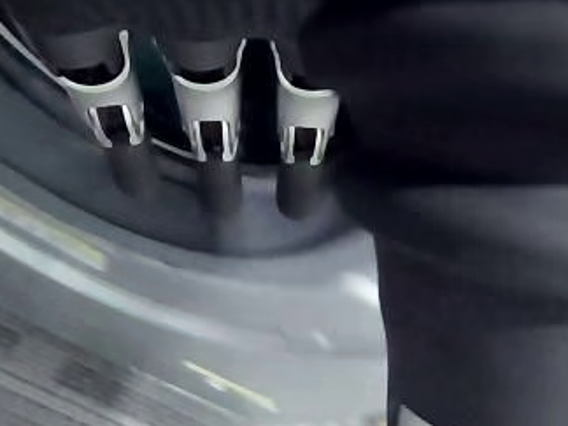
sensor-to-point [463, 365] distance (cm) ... 6.7
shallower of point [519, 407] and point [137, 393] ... point [519, 407]
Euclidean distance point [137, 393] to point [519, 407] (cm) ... 57.3
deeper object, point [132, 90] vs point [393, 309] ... point [132, 90]
